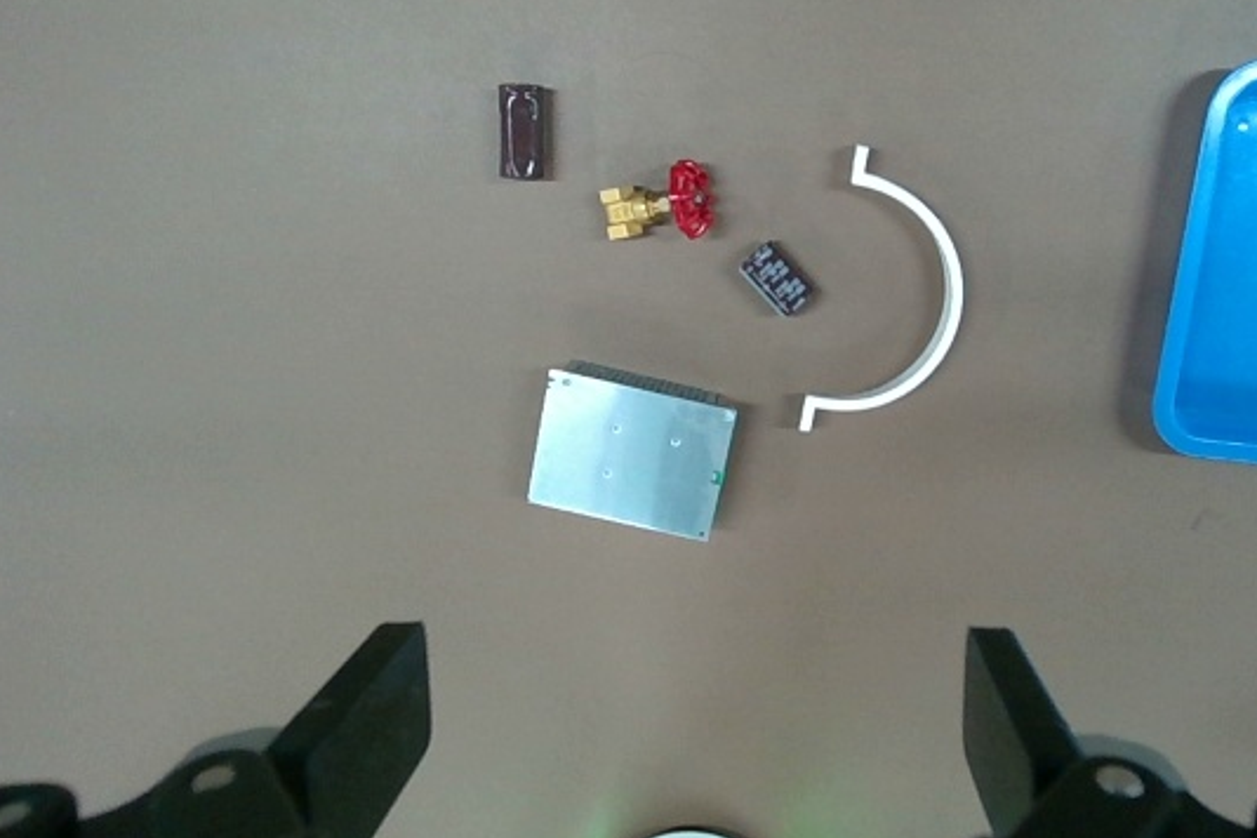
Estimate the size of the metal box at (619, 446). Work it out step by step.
True size ≈ 13.1 cm
Endpoints: (539, 428), (725, 470)
Size in the image = √((725 - 539)² + (470 - 428)²) = 191 px
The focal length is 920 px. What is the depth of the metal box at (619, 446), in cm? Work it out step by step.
Depth = focal length × true size / size in the image = 920 × 13.1 / 191 = 63.1 cm
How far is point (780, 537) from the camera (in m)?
0.677
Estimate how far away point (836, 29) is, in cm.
60.6
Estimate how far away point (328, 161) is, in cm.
63.6
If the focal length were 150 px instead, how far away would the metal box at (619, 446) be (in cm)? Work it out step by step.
Depth = focal length × true size / size in the image = 150 × 13.1 / 191 = 10.3 cm
